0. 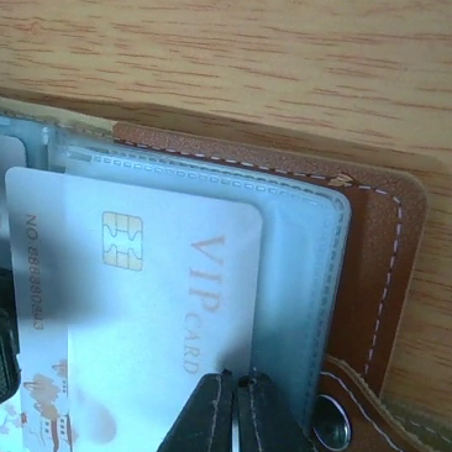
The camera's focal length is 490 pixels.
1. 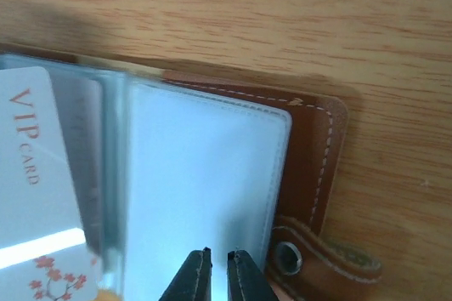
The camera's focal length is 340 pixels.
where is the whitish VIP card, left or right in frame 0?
left
